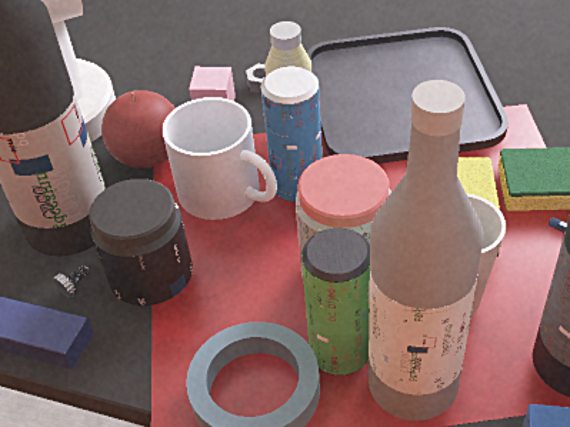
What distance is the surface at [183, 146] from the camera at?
Approximately 84.6 cm
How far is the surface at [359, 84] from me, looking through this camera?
Approximately 95.8 cm
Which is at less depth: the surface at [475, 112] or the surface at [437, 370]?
The surface at [437, 370]
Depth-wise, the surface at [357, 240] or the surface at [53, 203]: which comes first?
The surface at [357, 240]
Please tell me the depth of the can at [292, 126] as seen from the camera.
Approximately 76.1 cm
